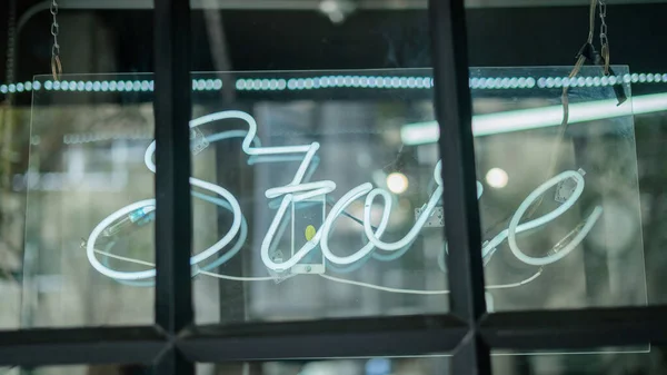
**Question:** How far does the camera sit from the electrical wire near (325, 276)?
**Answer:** ~4.0 ft

